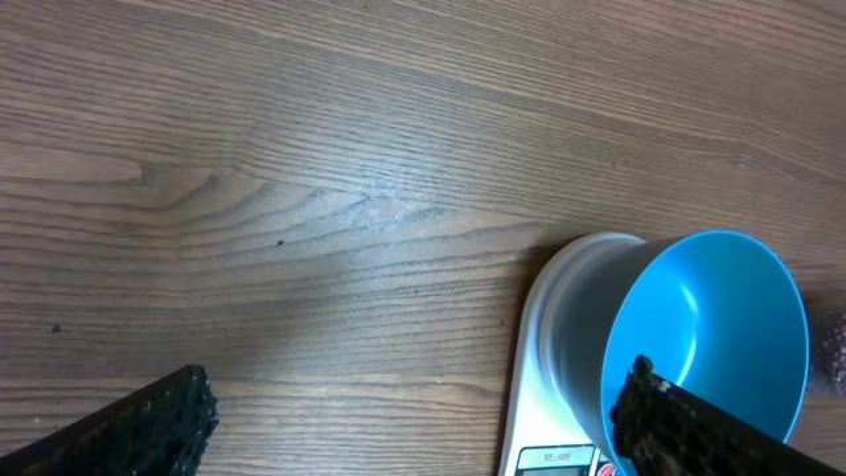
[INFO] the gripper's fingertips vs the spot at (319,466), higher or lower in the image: Higher.
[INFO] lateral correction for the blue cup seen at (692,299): Right.
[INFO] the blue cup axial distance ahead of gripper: 20 cm.
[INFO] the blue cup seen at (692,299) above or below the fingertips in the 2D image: Above.
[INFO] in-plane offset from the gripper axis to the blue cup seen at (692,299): Right by 20 cm, then down by 11 cm.
